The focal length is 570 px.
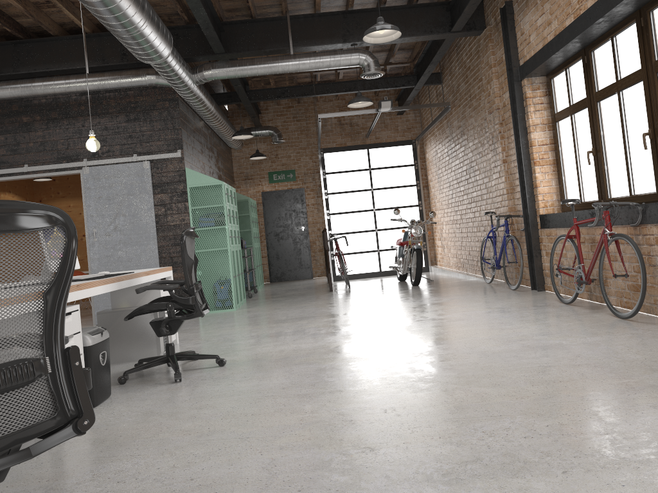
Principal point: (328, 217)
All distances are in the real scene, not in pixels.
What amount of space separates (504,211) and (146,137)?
5134 millimetres

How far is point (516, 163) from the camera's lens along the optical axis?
7.36 metres

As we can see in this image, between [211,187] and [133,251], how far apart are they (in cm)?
142

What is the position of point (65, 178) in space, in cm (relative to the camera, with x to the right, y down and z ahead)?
(-604, -91, 1306)

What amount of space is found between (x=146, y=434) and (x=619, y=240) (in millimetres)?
4196

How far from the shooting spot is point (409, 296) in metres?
7.62

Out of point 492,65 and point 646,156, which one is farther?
point 492,65

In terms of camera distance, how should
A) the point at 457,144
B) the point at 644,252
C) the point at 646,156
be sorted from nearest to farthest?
1. the point at 644,252
2. the point at 646,156
3. the point at 457,144

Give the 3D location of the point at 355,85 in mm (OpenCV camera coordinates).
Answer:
(492, -2499, 10765)

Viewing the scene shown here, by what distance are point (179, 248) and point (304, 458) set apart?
19.9ft

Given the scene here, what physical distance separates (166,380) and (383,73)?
5.09 meters

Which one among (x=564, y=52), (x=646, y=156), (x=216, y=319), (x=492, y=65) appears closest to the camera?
(x=646, y=156)

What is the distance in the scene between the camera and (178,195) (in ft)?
26.5

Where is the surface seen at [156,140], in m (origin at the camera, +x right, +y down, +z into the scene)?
(-2.45, -1.09, 8.10)

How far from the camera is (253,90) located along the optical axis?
10.7 metres

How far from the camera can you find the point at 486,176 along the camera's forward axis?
869 cm

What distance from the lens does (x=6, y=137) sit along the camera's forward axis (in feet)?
26.4

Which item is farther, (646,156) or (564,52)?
(564,52)

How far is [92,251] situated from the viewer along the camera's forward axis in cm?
800

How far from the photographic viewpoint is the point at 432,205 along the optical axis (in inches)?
505

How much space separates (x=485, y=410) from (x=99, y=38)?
24.1 ft

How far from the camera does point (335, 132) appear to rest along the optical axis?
1323 centimetres

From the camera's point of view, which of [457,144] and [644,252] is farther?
[457,144]
